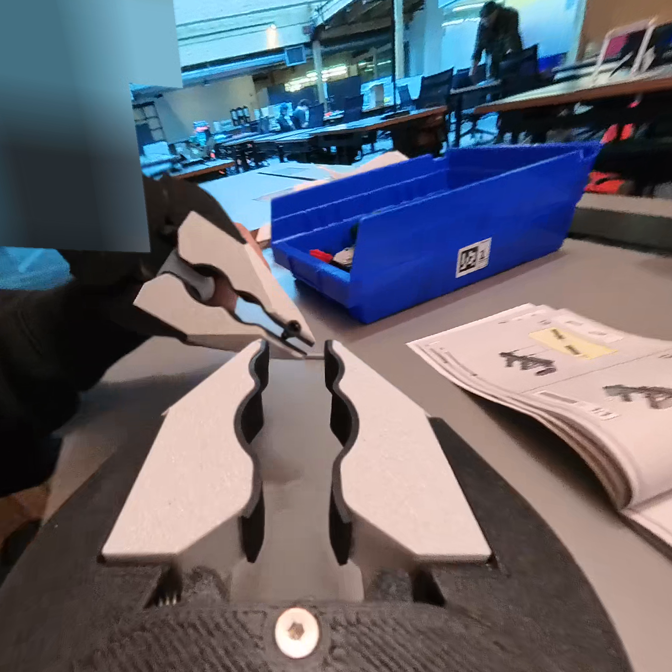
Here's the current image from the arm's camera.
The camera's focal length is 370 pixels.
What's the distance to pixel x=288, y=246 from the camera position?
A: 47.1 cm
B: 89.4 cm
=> A
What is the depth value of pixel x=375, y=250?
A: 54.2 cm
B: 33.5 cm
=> B
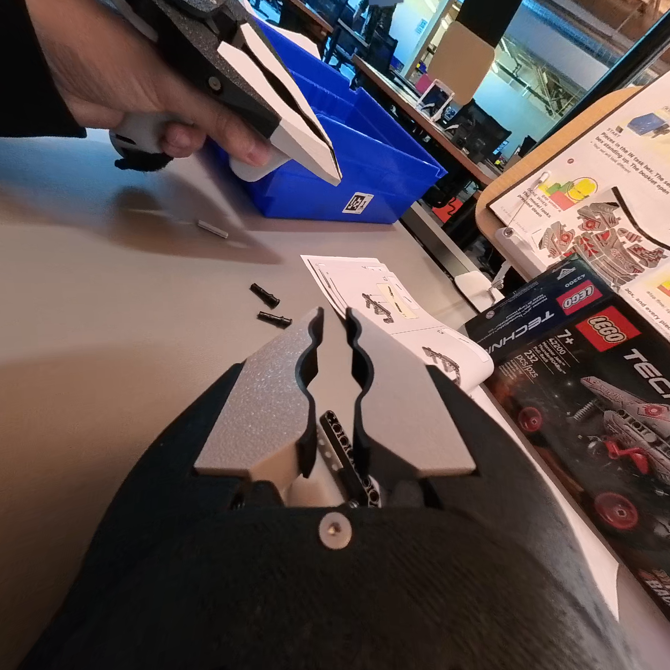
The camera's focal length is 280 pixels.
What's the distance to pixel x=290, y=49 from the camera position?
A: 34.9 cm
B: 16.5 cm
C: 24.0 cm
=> A
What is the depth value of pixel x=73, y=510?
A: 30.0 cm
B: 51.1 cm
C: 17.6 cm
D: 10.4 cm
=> D
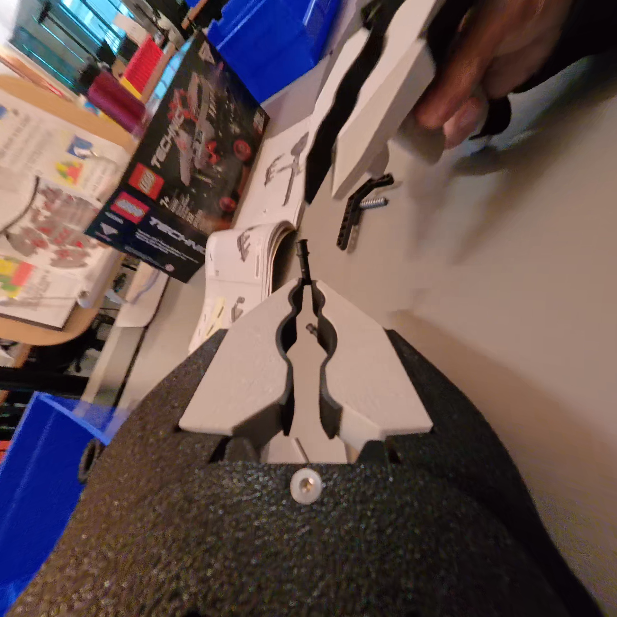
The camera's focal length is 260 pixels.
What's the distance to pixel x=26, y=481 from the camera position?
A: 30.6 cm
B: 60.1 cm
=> A
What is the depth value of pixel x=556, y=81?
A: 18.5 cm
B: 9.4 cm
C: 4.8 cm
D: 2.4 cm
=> A
